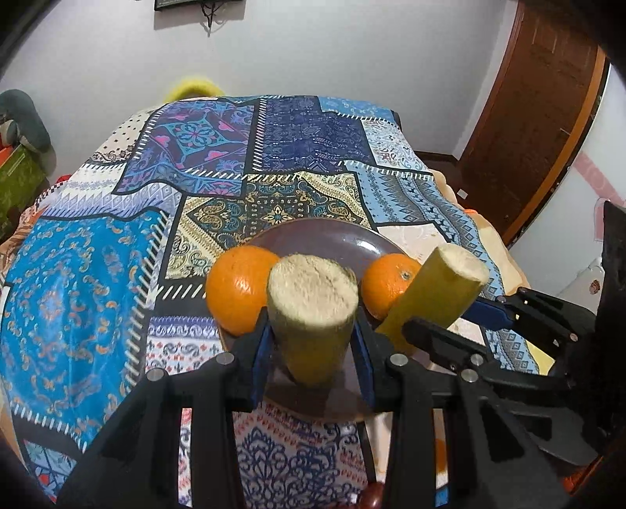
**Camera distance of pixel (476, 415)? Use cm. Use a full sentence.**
Seen from the camera, pixel (476, 415) lies at a depth of 4.6 cm.

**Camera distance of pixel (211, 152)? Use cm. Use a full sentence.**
Seen from the camera, pixel (211, 152) lies at a depth of 32.3 cm.

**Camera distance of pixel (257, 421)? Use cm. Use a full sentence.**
Seen from the camera, pixel (257, 421) lies at a depth of 13.9 cm.

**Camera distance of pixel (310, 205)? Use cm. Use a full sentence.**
Seen from the camera, pixel (310, 205) lies at a depth of 30.3 cm.

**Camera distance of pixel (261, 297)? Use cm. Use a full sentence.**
Seen from the camera, pixel (261, 297) lies at a depth of 14.8 cm.

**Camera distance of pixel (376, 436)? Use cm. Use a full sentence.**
Seen from the camera, pixel (376, 436) lies at a depth of 14.2 cm.

